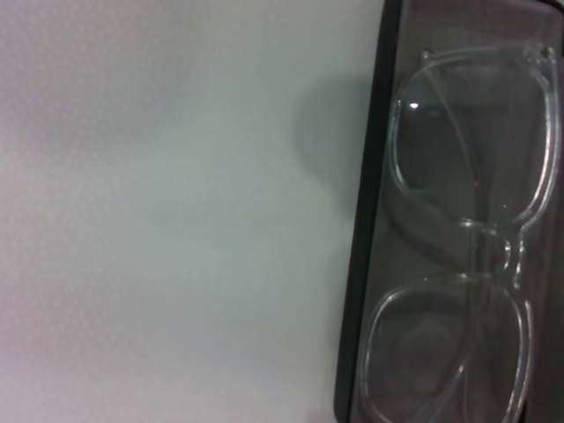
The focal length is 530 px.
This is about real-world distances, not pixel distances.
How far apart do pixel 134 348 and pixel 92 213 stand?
0.047m

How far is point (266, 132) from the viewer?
0.596ft

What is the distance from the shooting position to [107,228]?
0.568 feet

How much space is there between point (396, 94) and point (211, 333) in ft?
0.344

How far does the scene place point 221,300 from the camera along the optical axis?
185 mm

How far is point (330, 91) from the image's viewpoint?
185mm

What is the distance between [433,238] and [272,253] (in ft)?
0.187

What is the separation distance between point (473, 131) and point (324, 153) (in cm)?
5.2

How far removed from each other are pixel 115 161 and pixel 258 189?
47 millimetres

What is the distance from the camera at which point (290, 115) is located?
0.183 metres

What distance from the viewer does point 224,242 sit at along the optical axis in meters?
0.183

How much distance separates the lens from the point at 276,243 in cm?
18.7

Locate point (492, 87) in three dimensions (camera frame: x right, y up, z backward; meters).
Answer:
(0.071, 0.044, -0.187)

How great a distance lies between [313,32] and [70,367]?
5.41 inches

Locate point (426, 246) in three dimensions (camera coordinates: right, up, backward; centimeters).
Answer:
(4.9, -1.2, -19.0)

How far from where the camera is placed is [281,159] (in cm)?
18.4

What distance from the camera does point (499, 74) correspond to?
0.187 metres

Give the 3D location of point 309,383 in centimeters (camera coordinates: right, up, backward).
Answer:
(0.8, -6.2, -19.5)
